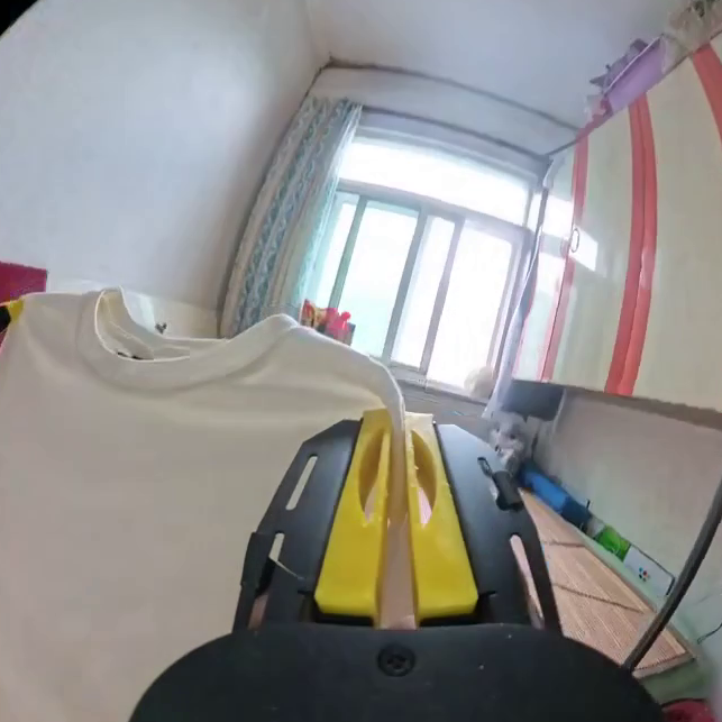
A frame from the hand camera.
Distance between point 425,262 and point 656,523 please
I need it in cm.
247.6
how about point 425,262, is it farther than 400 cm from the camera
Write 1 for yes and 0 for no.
0
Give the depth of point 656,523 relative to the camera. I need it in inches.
30.5
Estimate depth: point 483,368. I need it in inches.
95.5
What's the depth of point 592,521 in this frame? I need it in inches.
46.5
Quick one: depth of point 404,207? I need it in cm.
271.2
